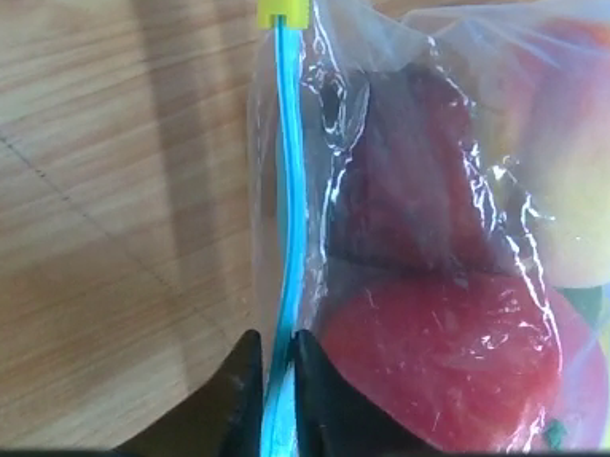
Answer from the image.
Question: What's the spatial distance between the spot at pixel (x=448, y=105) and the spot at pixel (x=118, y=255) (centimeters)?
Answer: 9.5

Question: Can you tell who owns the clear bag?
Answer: No, the photo doesn't show who owns it.

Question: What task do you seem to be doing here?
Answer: I seem to be opening or closing a clear plastic bag by its zip.

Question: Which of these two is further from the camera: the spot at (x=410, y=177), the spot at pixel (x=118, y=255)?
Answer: spot at (x=410, y=177)

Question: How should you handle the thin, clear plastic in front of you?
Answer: Gently, so it doesn't tear.

